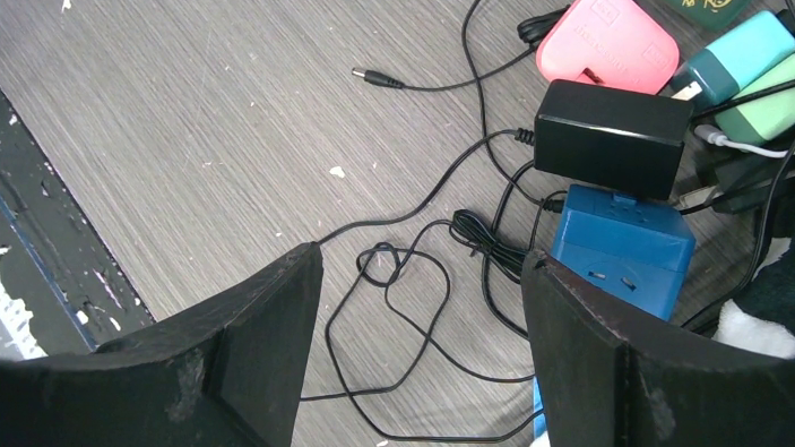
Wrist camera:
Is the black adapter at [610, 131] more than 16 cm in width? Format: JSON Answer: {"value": false}
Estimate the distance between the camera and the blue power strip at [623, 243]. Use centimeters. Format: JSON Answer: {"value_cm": 22.2}
